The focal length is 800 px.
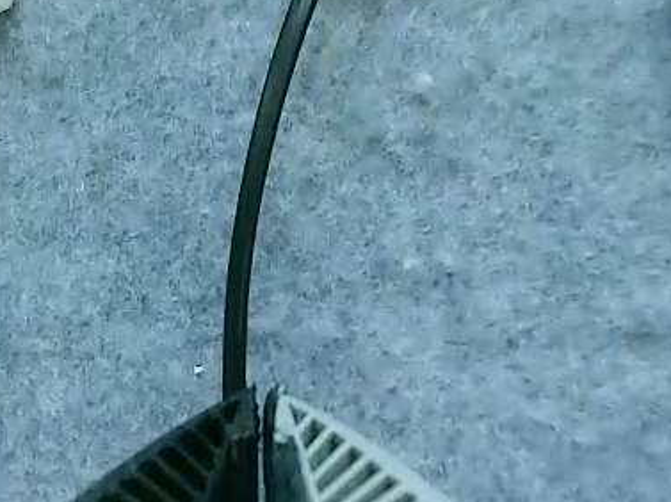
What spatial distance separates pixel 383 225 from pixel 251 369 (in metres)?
0.039

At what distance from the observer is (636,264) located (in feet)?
0.456

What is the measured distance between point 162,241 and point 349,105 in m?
0.049

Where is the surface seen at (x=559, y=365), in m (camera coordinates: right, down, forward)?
(0.038, 0.020, 0.139)

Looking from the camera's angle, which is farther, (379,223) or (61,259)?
(61,259)

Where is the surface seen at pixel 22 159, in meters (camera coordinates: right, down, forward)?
(-0.076, -0.022, 0.193)

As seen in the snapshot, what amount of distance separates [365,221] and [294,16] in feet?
0.140

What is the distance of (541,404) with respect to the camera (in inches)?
5.44

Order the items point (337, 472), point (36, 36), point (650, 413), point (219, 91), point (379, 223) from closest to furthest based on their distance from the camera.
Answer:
point (337, 472)
point (650, 413)
point (379, 223)
point (219, 91)
point (36, 36)

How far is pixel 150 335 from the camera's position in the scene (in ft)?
0.554

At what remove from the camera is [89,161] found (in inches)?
7.33

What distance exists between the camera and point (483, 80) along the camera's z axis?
6.18 inches

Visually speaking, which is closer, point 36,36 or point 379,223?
point 379,223

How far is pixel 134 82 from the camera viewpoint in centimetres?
18.7

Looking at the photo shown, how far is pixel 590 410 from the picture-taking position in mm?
136

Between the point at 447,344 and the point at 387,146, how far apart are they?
4.1 cm

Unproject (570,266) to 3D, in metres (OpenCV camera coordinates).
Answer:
(0.041, 0.003, 0.143)

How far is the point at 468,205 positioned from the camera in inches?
5.98

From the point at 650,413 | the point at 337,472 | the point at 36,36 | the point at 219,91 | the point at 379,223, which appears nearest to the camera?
the point at 337,472

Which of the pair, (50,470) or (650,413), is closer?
(650,413)

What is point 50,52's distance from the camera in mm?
199

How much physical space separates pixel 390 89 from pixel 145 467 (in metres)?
0.091

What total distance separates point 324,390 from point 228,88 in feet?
0.231
